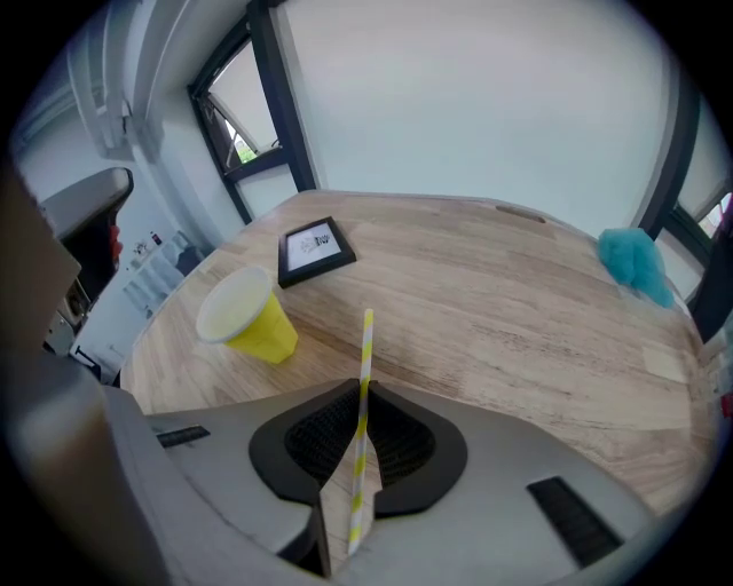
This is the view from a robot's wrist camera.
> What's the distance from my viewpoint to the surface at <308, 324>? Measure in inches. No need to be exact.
7 inches.
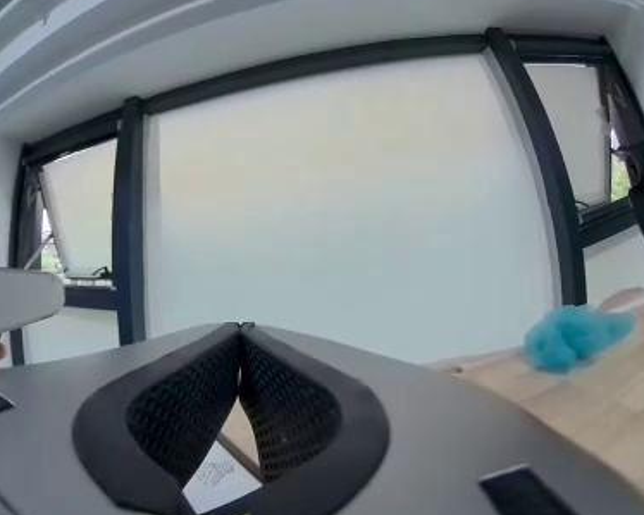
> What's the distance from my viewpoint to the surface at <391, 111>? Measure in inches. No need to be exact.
34 inches.
